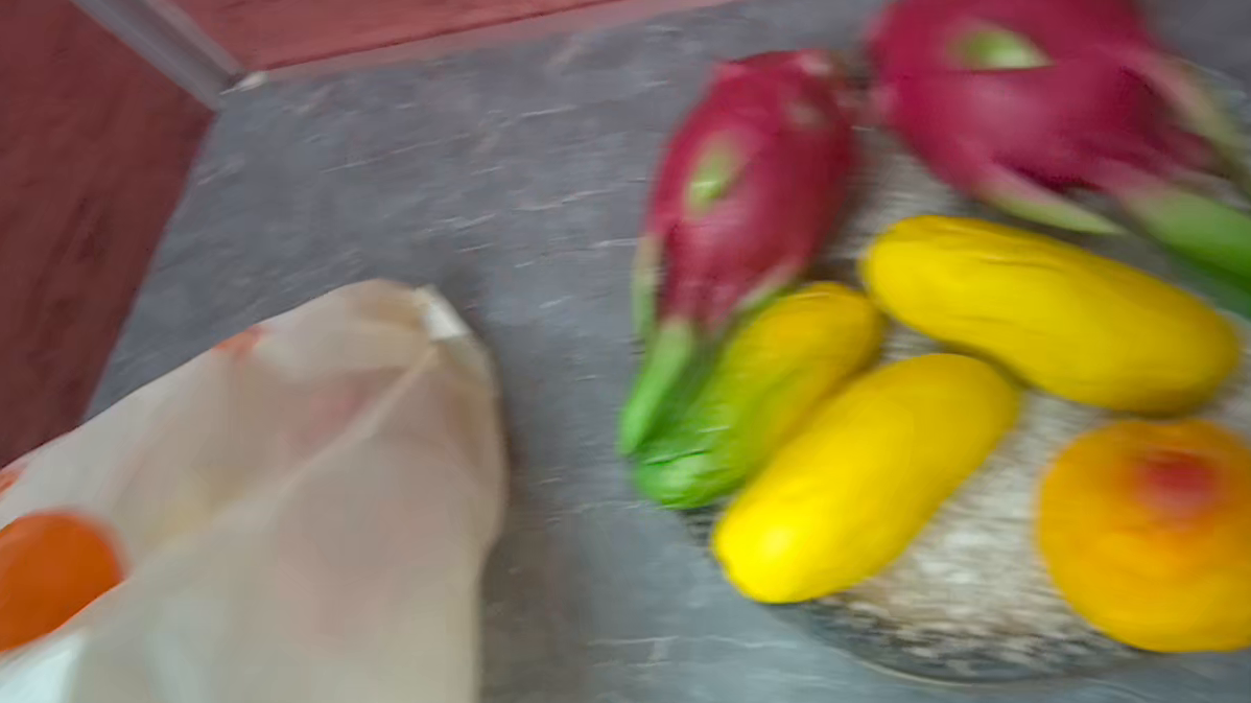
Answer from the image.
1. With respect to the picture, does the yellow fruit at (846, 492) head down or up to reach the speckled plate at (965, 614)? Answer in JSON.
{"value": "down"}
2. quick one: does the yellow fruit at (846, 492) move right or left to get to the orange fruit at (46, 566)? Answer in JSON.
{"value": "left"}
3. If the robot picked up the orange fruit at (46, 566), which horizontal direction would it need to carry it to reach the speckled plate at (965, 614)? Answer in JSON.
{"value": "right"}
